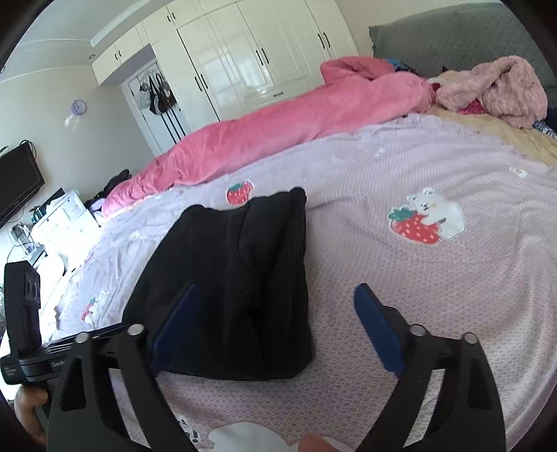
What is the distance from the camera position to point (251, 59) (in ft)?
6.487

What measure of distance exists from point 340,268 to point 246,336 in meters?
0.112

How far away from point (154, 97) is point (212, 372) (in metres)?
3.725

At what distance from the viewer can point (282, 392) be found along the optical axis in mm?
121

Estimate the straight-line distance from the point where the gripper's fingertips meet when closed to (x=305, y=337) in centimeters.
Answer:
4.6

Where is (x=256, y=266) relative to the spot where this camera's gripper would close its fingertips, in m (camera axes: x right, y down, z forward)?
(-0.017, -0.007, 0.035)

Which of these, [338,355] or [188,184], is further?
[188,184]

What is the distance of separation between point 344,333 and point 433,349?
0.096 m

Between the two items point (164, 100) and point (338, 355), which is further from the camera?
point (164, 100)

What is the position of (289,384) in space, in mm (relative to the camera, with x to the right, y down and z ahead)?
(9, 113, 125)

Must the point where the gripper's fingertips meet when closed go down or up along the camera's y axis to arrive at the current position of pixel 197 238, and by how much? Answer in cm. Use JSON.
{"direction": "up", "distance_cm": 2.5}

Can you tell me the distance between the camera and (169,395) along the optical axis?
0.438ft

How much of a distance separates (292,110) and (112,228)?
71.0cm

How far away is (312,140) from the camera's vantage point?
469mm

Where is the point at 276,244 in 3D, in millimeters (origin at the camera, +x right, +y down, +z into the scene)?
(-1, 14, 185)

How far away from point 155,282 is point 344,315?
19.3cm

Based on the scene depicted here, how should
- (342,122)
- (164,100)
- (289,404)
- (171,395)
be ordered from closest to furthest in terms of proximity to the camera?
(289,404) → (171,395) → (342,122) → (164,100)

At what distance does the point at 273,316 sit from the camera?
13.2 centimetres

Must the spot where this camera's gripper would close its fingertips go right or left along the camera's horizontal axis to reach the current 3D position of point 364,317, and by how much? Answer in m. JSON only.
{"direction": "right", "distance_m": 0.039}

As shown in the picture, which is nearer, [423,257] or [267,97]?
[423,257]

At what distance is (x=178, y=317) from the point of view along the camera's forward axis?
8.0cm

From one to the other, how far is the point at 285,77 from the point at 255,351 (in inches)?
110.50

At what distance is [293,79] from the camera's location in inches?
85.13

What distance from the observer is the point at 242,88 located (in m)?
2.200

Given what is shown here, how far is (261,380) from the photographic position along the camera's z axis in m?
0.130

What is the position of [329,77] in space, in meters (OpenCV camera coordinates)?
(0.281, -0.805, 0.907)

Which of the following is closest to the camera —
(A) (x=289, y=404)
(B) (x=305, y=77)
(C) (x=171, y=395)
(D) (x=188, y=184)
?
(A) (x=289, y=404)
